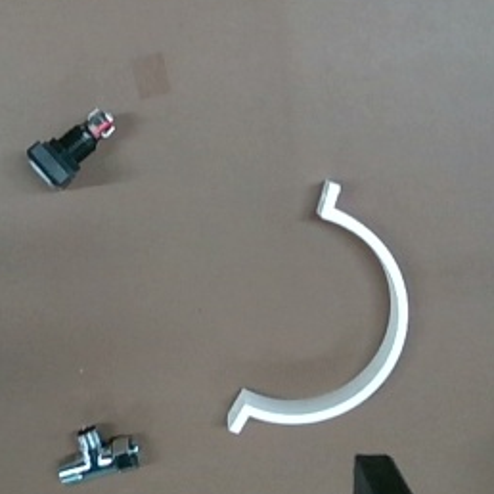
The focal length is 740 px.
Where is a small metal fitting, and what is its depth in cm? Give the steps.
Pixel: (113, 454)
Edges: (90, 426), (101, 474)
Span in the image = sqrt((101 - 90)^2 + (474 - 426)^2) = 49 px
True span: about 3.6 cm
Depth = focal length * true span / span in the image = 740 * 3.6 / 49 = 54.4 cm
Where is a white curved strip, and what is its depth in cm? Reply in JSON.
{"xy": [322, 406], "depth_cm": 53.5}
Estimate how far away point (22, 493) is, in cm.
55.6
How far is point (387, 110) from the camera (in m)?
0.523
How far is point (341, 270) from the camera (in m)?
0.534
